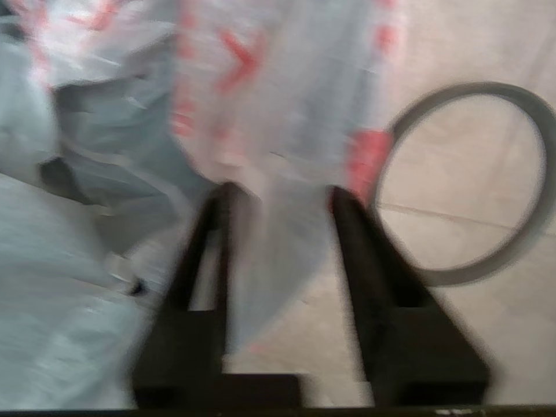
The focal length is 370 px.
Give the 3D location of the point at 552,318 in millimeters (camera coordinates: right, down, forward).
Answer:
(405, 163, 574)

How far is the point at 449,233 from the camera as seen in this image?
0.490 m

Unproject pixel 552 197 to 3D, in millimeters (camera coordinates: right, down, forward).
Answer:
(353, -14, 502)

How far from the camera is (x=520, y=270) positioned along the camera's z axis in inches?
20.99

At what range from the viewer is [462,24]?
0.385m

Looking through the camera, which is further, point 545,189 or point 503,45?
point 545,189

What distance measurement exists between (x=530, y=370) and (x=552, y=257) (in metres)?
0.190

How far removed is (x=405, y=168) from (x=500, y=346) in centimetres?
33.5

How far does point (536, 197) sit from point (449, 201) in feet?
0.408

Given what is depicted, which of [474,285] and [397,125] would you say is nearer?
[397,125]

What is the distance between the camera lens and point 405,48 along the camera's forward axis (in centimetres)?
39.5

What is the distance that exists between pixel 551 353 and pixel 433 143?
0.410m

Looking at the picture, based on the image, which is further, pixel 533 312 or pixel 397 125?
pixel 533 312

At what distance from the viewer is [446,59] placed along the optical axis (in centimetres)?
39.9

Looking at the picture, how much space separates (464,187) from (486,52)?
15.3 centimetres

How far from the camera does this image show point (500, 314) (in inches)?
21.70

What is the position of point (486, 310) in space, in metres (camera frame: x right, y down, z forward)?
(0.293, 0.144, 0.544)

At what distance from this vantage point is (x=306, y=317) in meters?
0.488

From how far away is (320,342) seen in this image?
0.507 m

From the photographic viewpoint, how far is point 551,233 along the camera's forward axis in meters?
0.522

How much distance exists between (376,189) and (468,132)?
121 millimetres
